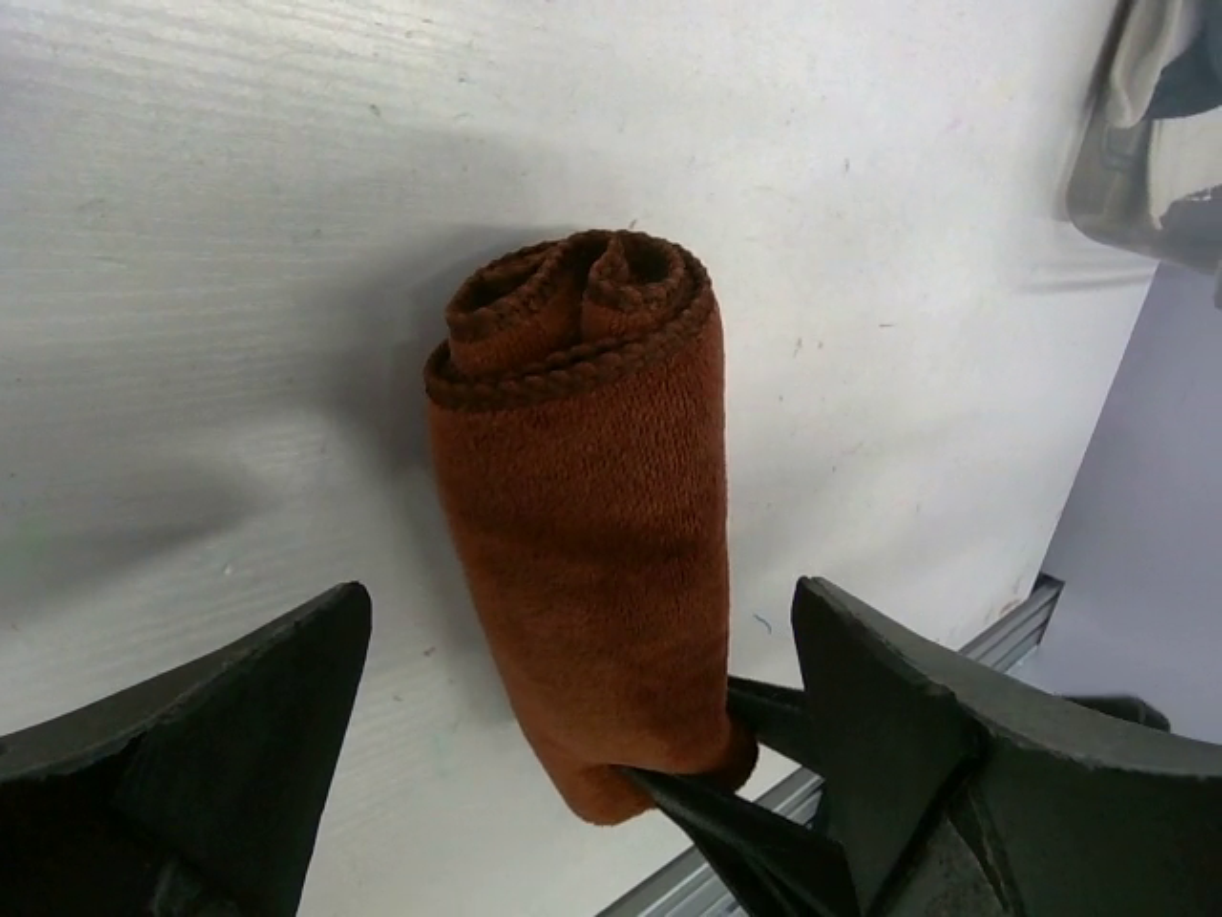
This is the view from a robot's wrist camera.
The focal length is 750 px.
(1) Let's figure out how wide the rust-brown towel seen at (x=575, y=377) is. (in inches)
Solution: Around 2.3 in across.
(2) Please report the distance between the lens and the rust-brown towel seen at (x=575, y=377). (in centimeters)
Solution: The camera is 13.5 cm from the rust-brown towel seen at (x=575, y=377).
